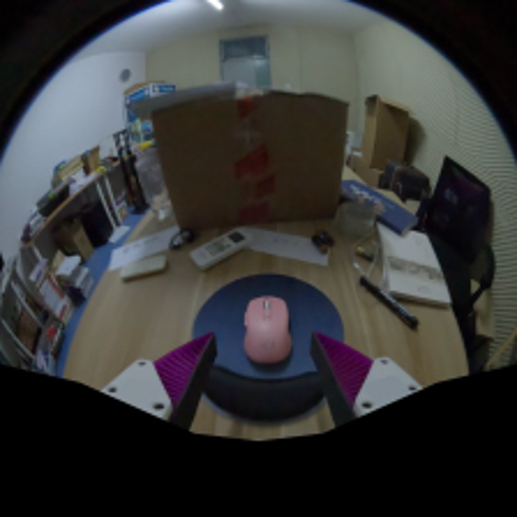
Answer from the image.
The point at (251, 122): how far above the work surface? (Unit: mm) 252 millimeters.
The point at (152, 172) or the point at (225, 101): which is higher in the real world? The point at (225, 101).
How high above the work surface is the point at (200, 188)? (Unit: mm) 115 millimeters.
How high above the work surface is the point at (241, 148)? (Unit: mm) 196 millimeters.
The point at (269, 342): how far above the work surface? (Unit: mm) 41 millimeters.
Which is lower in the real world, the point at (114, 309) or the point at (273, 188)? The point at (114, 309).
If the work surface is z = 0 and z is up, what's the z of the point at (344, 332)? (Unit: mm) 0 millimeters.
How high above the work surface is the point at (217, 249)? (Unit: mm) 16 millimeters.
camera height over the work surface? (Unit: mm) 277 millimeters.
